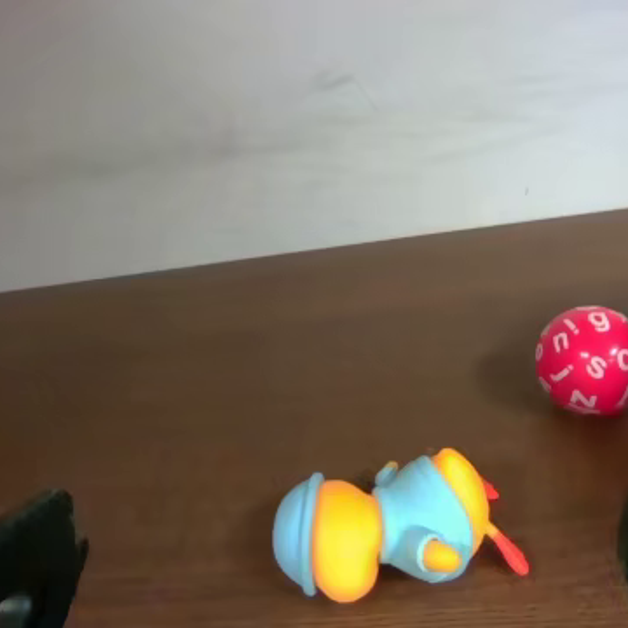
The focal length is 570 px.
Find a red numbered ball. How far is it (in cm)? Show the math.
Pixel: (592, 348)
Edges: (593, 307), (593, 414)
Size in the image = 414 - 307 = 107 px
Physical size ≈ 6.2 cm
Distance from the camera = focal length · physical size / size in the image = 570 · 6.2 / 107 = 33.0 cm
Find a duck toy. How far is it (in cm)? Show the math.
Pixel: (414, 525)
Edges: (274, 544), (488, 511)
Size in the image = √((488 - 274)² + (544 - 511)²) = 217 px
Physical size ≈ 9.9 cm
Distance from the camera = focal length · physical size / size in the image = 570 · 9.9 / 217 = 26.0 cm
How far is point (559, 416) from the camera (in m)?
0.349
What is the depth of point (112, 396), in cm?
44.5
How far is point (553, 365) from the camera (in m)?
0.328
